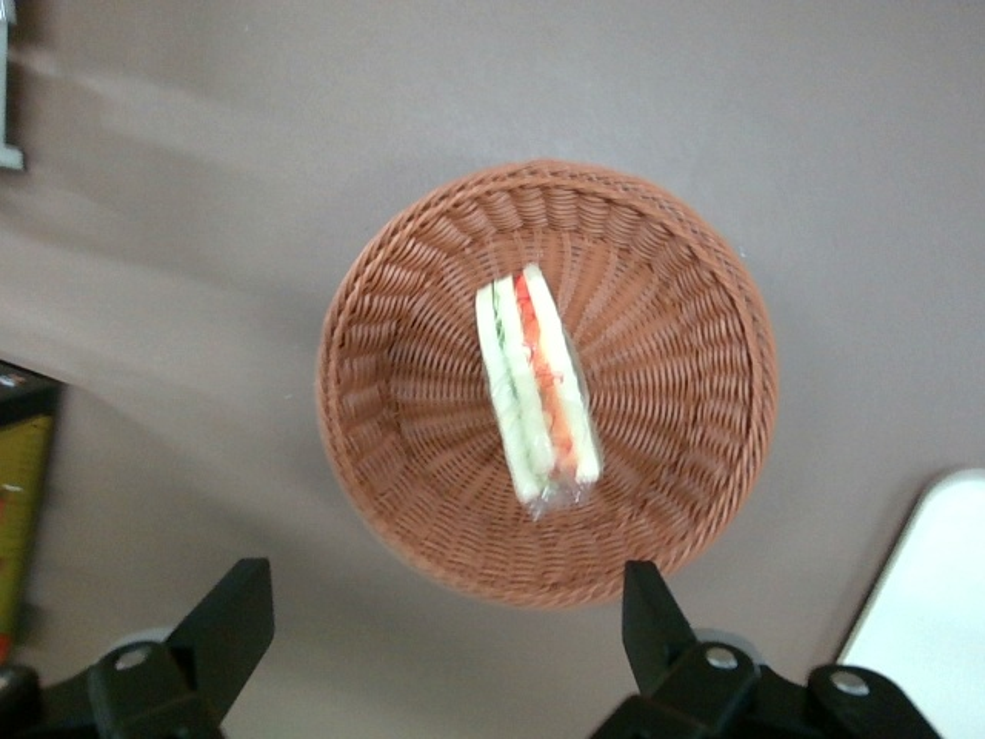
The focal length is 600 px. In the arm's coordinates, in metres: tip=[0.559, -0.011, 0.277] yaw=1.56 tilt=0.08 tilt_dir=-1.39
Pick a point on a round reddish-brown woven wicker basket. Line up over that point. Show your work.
Round reddish-brown woven wicker basket: pixel (662, 308)
Spot straight below the gripper: (496, 415)
Offset right in the image ~ 0.107 m
Offset up in the image ~ 0.052 m
Image right, in the arm's axes = (cos(yaw), sin(yaw)) = (cos(1.56), sin(1.56)) = (0.011, 1.000)
Image up, in the arm's axes = (-sin(yaw), cos(yaw)) = (-1.000, 0.011)
Move = offset right * image right + offset up * image up = 0.107 * (0.011, 1.000) + 0.052 * (-1.000, 0.011) = (-0.051, 0.108) m
Target = tip + move = (0.559, -0.011) + (-0.051, 0.108) = (0.508, 0.097) m
Length of the move = sqrt((-0.051)**2 + 0.108**2) = 0.119 m
Lined up to begin with (within 0.02 m)? 0.119 >= 0.02, so no
